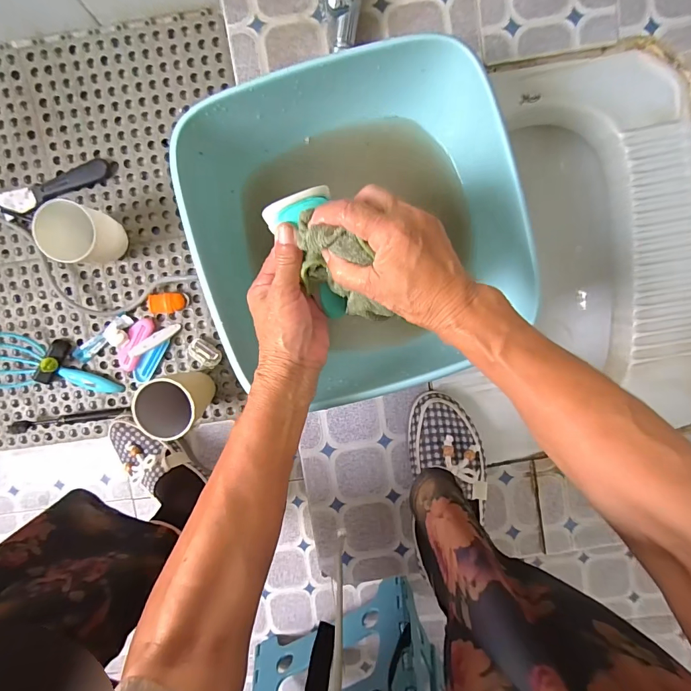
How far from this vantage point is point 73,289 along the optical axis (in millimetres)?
598

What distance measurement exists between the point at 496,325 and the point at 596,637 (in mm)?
182

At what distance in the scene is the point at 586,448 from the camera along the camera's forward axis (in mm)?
261

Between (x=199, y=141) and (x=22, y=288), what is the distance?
42.3 cm

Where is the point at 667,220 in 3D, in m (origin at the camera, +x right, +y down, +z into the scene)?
(0.411, -0.159, 0.501)

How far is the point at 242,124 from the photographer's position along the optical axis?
0.406 m

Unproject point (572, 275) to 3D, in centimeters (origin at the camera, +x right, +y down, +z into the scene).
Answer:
(34.5, -10.6, 59.5)

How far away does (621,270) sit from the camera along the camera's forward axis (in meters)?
0.527

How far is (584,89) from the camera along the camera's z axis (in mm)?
494

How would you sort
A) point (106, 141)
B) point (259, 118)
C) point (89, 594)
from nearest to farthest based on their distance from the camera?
point (89, 594), point (259, 118), point (106, 141)

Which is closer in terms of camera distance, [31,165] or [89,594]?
[89,594]

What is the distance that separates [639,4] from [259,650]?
1.056m

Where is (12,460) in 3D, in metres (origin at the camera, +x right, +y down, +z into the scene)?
(-0.544, 0.188, 0.640)

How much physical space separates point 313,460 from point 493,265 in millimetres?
326

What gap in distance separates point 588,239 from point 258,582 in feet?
1.951

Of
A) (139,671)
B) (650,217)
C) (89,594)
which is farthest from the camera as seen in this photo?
(650,217)

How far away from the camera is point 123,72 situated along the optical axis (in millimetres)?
558

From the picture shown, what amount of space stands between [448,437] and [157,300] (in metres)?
0.450

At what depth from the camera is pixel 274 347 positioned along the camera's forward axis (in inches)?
12.75

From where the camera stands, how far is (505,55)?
0.481 meters

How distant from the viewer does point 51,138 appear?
57.2 centimetres

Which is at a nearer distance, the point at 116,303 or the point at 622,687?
the point at 622,687

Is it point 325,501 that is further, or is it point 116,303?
point 116,303
